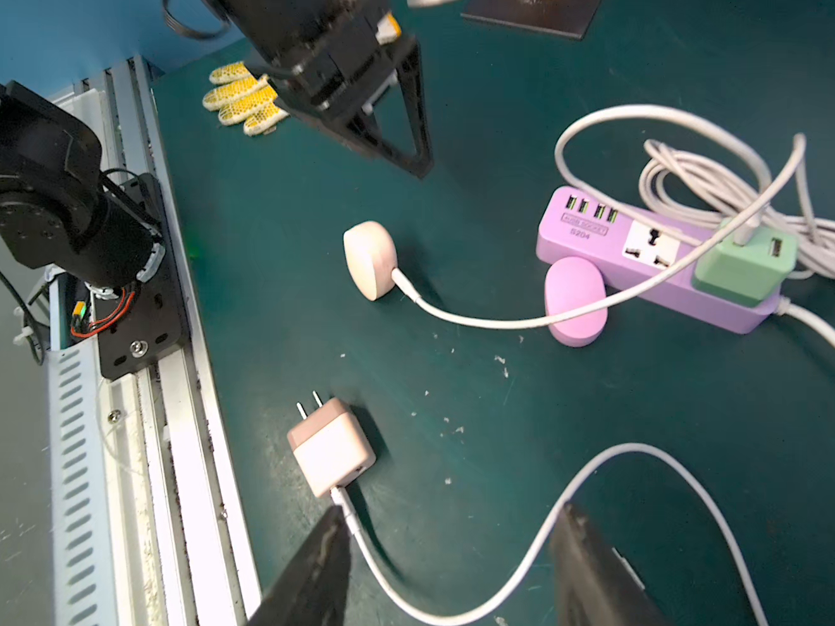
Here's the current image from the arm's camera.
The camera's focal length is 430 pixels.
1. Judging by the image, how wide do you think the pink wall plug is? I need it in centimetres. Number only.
4.5
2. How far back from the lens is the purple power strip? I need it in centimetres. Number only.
30.3
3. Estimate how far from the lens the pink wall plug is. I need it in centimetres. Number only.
27.7
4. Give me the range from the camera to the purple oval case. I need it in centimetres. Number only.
30.2
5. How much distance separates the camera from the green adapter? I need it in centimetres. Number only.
25.1
